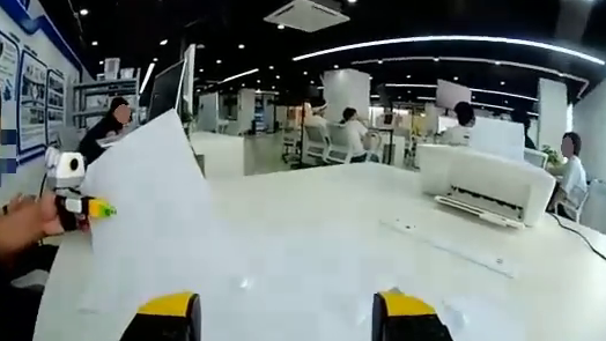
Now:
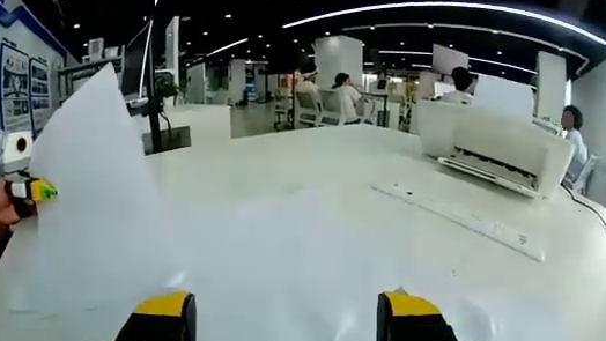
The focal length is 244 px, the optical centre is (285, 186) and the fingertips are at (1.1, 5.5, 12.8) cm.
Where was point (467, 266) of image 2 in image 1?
[458, 286]
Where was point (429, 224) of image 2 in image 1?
[424, 254]
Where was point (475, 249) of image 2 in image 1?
[466, 273]
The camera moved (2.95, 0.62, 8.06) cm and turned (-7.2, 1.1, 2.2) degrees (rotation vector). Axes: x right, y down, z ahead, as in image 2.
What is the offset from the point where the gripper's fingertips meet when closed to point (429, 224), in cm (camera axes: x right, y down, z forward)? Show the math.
In image 1: (424, 254)
Lens distortion: too large to triangulate
Depth by eye ≈ 25.8 cm
Right of the camera ≈ 17.6 cm
Down from the camera ≈ 4.7 cm
Offset = (right, down, depth) − fingertips = (17.6, 4.7, 25.8) − (1.1, 5.5, 12.8) = (16.5, -0.8, 13.0) cm
If I closed now, would that point be between the fingertips? no
